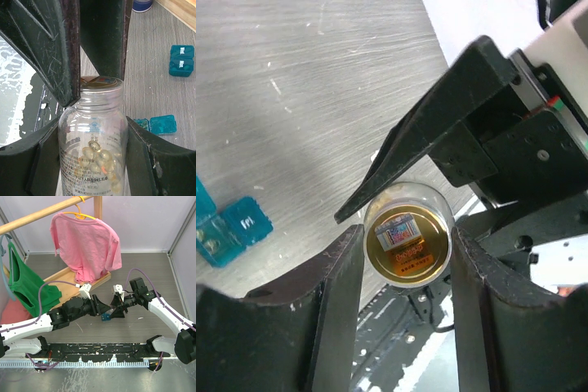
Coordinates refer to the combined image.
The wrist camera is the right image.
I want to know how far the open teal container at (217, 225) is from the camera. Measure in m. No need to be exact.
0.27
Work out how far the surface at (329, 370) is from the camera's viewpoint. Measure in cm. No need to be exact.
6
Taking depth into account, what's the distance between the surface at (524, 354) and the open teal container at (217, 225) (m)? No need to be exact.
0.28
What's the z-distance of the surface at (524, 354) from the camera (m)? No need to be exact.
0.04
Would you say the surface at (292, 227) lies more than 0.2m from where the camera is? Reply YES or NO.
YES
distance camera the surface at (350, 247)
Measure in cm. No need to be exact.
11
